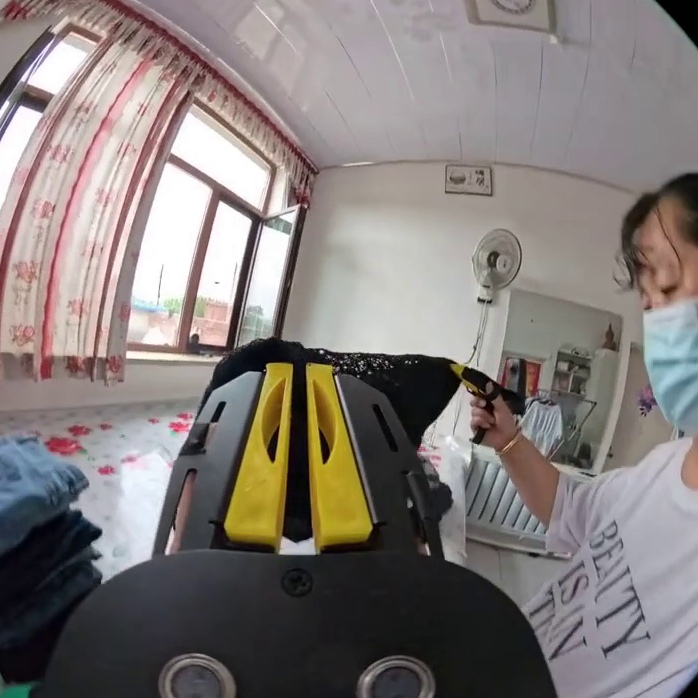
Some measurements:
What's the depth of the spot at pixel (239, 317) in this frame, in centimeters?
247 cm
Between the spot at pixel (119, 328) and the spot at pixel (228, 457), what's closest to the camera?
the spot at pixel (228, 457)
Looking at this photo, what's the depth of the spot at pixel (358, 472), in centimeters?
8 cm
